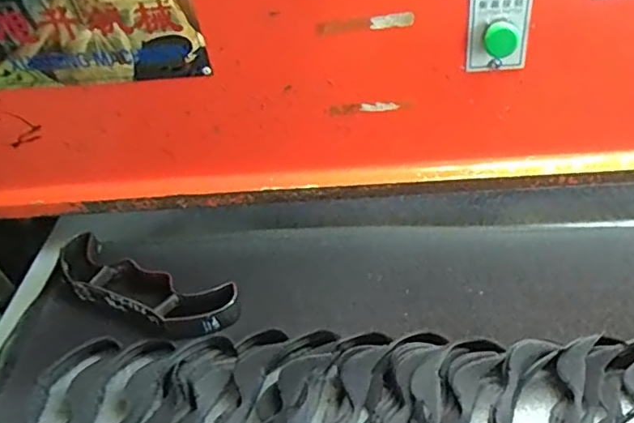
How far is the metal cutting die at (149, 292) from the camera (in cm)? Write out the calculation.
Edge pixels: (59, 259), (237, 321)
Actual size ≈ 21.5 cm
Size in the image = √((237 - 59)² + (321 - 259)²) = 188 px
Focal length ≈ 570 px
Depth = focal length · actual size / size in the image = 570 · 21.5 / 188 = 65.2 cm
